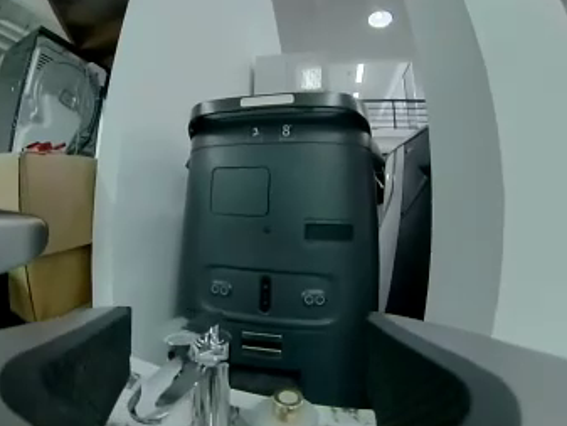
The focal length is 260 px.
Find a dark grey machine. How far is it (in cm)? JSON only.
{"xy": [278, 255], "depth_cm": 59.5}
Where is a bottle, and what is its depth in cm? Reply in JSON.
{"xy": [286, 423], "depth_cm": 19.8}
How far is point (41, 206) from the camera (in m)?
0.54
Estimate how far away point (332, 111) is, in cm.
58.7
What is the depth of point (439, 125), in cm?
39.6
